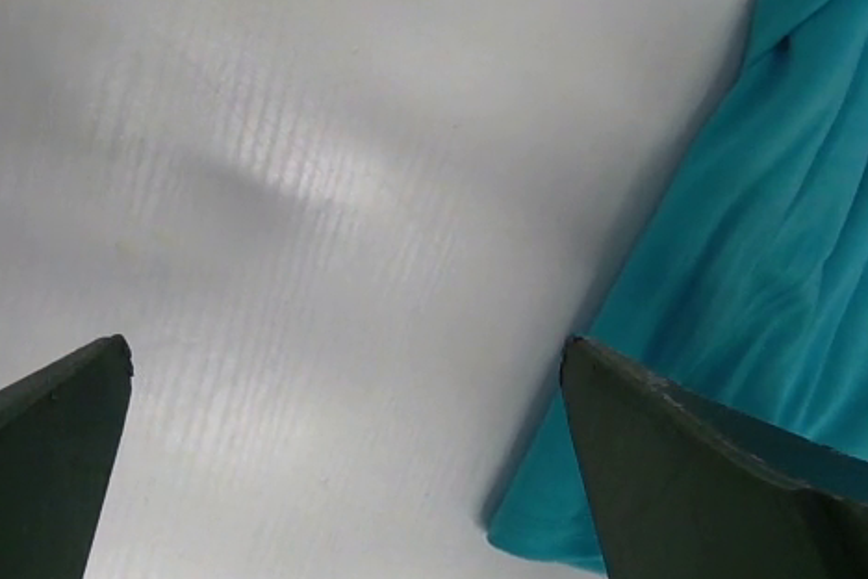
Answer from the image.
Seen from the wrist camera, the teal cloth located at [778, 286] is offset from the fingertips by 16.0 centimetres to the right.
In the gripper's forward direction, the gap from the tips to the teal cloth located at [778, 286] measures 8.3 centimetres.
